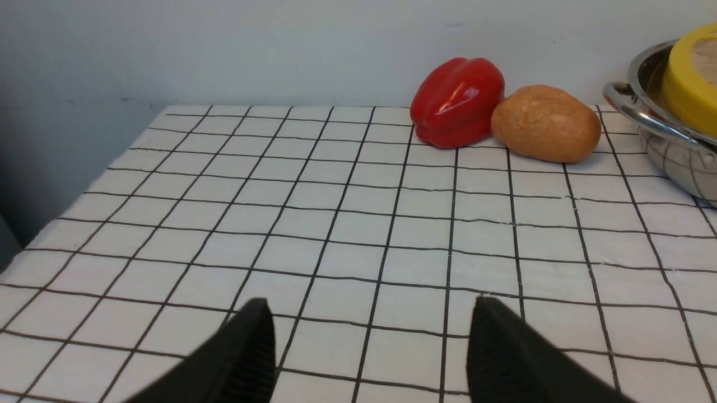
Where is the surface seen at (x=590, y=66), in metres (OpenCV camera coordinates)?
(0.237, -0.146, 0.525)

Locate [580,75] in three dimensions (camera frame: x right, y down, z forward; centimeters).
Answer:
(22.9, -13.9, 53.2)

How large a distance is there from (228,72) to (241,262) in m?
0.29

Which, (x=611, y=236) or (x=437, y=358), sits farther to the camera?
(x=611, y=236)

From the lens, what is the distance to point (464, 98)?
0.46 m

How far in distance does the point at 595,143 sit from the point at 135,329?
1.261ft

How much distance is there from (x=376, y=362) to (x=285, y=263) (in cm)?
10.9

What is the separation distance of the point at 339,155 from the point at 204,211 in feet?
0.46

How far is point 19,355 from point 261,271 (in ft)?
0.51

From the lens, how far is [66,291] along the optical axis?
0.35 meters

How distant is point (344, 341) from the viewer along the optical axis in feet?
1.01

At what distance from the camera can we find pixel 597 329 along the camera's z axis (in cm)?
30.6

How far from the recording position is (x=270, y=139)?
0.52 metres

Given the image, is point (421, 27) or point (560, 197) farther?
point (421, 27)

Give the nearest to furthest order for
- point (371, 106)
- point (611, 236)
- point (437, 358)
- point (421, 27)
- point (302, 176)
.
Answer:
point (437, 358) → point (611, 236) → point (302, 176) → point (421, 27) → point (371, 106)

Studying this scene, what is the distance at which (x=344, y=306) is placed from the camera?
33.1cm

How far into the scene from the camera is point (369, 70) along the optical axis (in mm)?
558

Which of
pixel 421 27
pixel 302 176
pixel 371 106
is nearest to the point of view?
pixel 302 176

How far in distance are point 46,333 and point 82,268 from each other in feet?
0.20

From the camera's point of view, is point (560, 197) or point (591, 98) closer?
point (560, 197)

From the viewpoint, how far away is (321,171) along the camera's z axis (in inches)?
18.44

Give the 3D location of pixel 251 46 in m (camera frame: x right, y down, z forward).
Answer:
(-0.120, -0.177, 0.557)

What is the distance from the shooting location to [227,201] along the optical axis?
1.428ft
